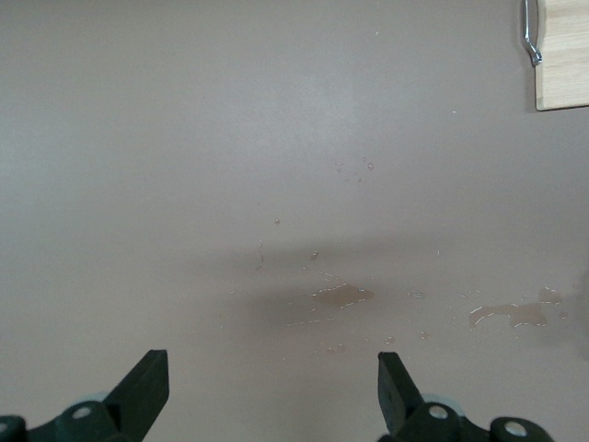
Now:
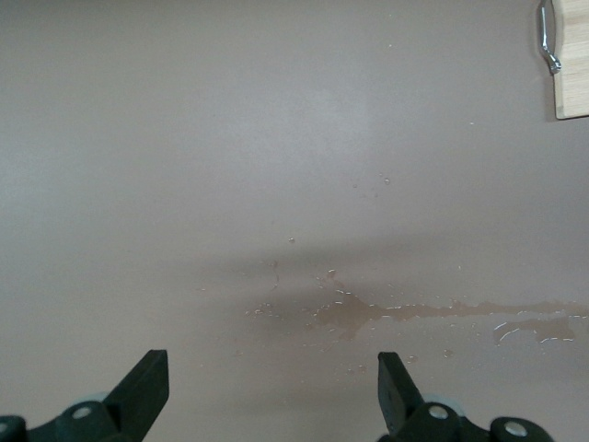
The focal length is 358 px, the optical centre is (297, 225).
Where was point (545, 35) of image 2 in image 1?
[527, 27]
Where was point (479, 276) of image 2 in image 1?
[456, 261]
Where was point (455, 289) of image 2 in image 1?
[433, 273]
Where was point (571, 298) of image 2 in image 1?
[545, 285]
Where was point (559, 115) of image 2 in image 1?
[538, 106]
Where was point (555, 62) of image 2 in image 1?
[536, 54]
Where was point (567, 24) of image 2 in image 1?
[549, 17]
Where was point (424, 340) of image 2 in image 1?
[402, 321]
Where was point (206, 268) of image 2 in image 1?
[193, 246]
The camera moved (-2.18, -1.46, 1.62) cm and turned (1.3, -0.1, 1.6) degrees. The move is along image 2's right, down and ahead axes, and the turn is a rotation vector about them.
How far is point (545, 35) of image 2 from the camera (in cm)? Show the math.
In image 1: (527, 27)
Lens distortion: small
Without the rotation = (527, 27) rotated by (-1.3, 0.1, -1.6) degrees = (520, 31)
Disparity in x = 520 − 545 = -25 px
Pixels from centre = 520 − 297 = 223 px
Depth = (focal length × move right − pixels from centre × move ahead) ÷ disparity = (358 × (-2.18) − 223 × 1.62) ÷ (-25) = (-780.44 − 361.26) ÷ (-25) = -1141.7 ÷ (-25) = 45.7 cm
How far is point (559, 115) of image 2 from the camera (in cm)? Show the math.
In image 1: (538, 106)
Lens distortion: small
Without the rotation = (538, 106) rotated by (-1.3, 0.1, -1.6) degrees = (534, 108)
Disparity in x = 534 − 559 = -25 px
Pixels from centre = 534 − 297 = 237 px
Depth = (focal length × move right − pixels from centre × move ahead) ÷ disparity = (358 × (-2.18) − 237 × 1.62) ÷ (-25) = (-780.44 − 383.94) ÷ (-25) = -1164.38 ÷ (-25) = 46.6 cm
